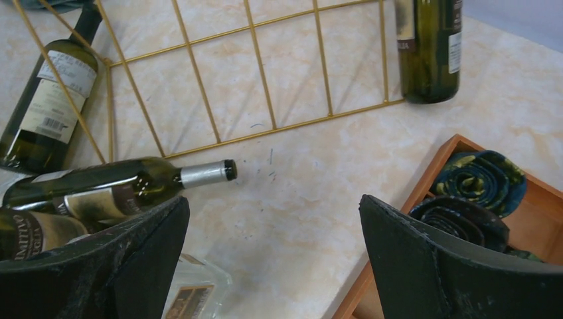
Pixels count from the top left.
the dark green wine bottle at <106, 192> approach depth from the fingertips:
4.5 inches
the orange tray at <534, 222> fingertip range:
15.5 inches
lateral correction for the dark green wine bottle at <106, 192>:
Left
